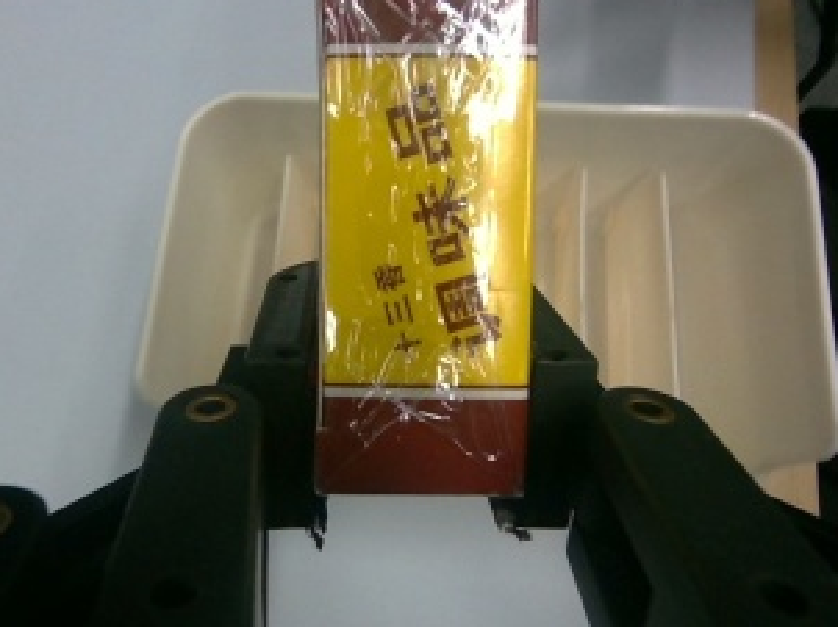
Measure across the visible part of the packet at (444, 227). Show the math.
Physical size ~ 2.6 cm
Opposite edges: (324, 227), (532, 228)
Size in the image = sqrt((532 - 324)**2 + (228 - 227)**2) = 208 px
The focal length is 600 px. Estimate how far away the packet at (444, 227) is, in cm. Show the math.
Distance = focal length * physical size / size in the image = 600 * 2.6 / 208 = 7.5 cm
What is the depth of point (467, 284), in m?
0.08
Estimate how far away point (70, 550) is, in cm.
6.4
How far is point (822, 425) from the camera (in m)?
0.19
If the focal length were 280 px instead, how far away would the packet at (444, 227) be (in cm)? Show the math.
Distance = focal length * physical size / size in the image = 280 * 2.6 / 208 = 3.5 cm
